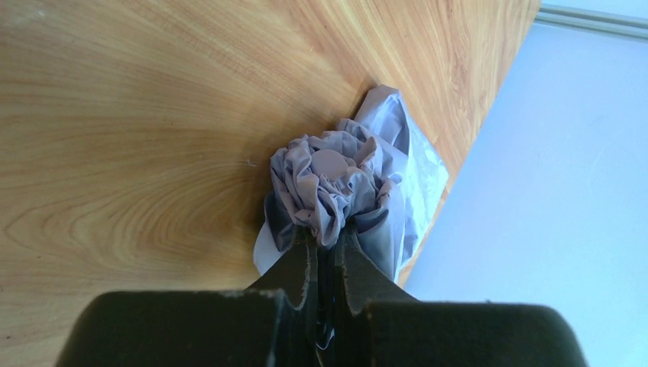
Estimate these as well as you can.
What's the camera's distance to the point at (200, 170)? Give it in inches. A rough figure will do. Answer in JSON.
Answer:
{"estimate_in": 5}
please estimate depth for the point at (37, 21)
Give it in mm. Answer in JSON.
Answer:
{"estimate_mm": 69}
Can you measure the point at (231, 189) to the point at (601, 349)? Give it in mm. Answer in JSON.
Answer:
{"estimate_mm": 814}
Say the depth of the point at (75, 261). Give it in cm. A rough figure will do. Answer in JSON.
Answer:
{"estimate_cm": 10}
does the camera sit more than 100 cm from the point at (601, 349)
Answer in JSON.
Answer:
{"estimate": false}
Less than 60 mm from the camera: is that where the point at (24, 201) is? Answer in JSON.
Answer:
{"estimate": false}
